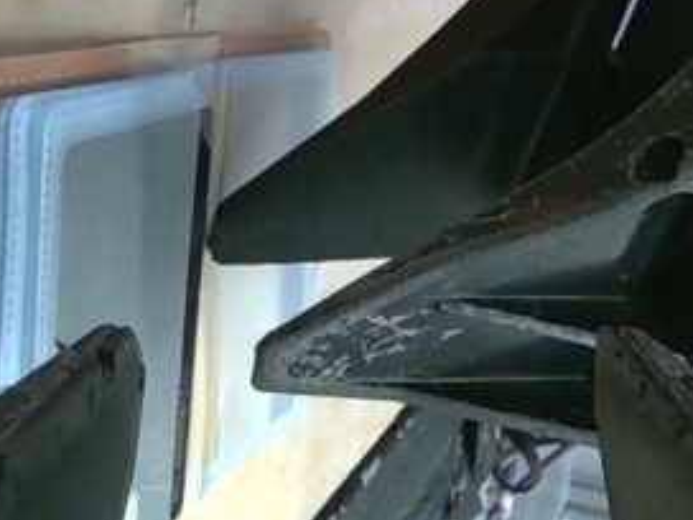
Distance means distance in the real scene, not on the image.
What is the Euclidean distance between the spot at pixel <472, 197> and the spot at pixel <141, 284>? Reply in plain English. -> The segment joining the spot at pixel <472, 197> and the spot at pixel <141, 284> has a length of 3.0 inches.
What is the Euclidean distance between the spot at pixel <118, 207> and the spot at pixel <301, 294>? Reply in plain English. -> The segment joining the spot at pixel <118, 207> and the spot at pixel <301, 294> has a length of 4.4 inches.
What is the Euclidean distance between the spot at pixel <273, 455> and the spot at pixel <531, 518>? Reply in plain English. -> The segment joining the spot at pixel <273, 455> and the spot at pixel <531, 518> has a length of 20.1 inches.
